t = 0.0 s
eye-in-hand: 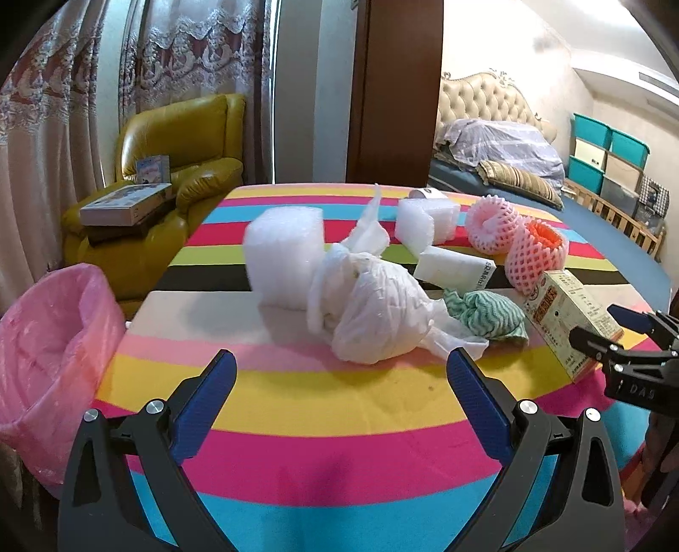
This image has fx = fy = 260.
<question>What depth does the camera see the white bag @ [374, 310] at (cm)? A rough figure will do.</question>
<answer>15 centimetres.</answer>
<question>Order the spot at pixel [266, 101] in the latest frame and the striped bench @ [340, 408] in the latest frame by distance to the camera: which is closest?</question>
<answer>The striped bench @ [340, 408] in the latest frame.</answer>
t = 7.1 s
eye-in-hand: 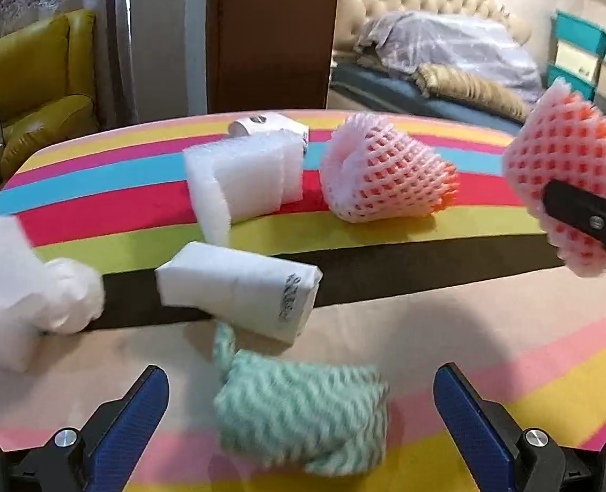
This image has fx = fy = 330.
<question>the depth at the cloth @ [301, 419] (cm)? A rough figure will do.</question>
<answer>10 centimetres.</answer>
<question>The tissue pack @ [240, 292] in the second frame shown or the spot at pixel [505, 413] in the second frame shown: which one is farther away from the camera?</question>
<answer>The tissue pack @ [240, 292] in the second frame shown.</answer>
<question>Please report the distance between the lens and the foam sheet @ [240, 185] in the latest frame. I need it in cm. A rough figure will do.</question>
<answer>20 centimetres.</answer>
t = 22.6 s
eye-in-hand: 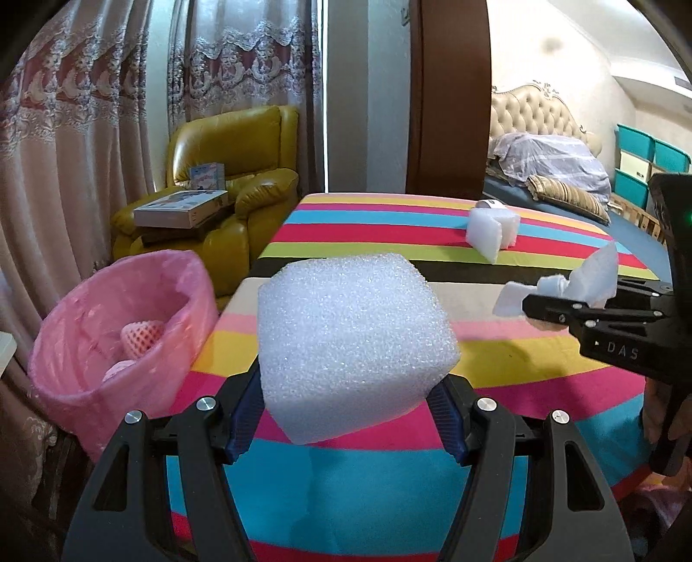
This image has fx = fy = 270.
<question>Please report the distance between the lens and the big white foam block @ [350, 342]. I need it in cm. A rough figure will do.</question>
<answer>7 centimetres.</answer>
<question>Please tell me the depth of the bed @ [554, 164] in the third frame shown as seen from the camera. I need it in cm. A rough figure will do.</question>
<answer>131 centimetres.</answer>
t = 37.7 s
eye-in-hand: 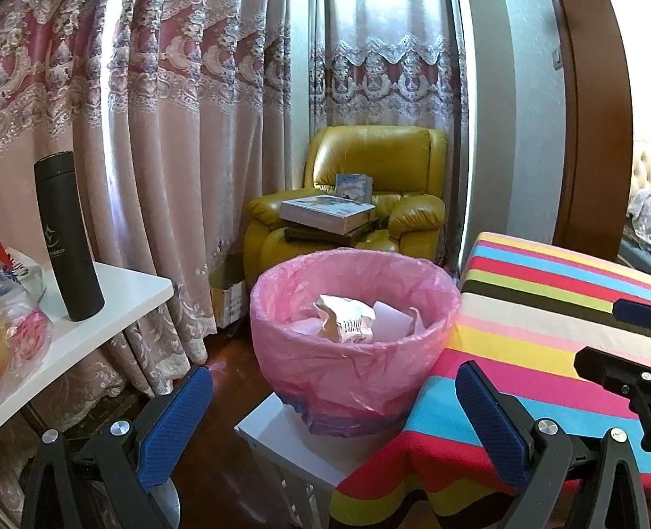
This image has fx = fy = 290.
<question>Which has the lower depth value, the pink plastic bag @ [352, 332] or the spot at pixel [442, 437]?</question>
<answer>The spot at pixel [442, 437].</answer>
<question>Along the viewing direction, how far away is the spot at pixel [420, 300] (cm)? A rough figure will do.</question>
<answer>35 centimetres.</answer>
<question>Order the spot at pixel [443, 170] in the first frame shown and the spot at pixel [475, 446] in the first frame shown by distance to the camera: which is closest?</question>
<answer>The spot at pixel [475, 446] in the first frame shown.</answer>
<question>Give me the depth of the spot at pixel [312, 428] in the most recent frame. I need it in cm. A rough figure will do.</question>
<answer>25 centimetres.</answer>
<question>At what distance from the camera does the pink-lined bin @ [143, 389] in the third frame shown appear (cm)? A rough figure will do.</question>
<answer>13 centimetres.</answer>
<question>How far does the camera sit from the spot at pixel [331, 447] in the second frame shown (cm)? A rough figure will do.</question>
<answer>10 centimetres.</answer>
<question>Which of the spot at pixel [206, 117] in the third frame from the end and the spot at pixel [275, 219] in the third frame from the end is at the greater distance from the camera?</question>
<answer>The spot at pixel [206, 117] in the third frame from the end.</answer>
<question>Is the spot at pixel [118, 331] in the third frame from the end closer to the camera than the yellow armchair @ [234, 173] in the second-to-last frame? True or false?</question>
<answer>True.</answer>
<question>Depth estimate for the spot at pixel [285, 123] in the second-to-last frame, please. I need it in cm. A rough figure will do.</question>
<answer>131 centimetres.</answer>
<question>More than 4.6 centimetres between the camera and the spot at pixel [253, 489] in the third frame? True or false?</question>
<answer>True.</answer>
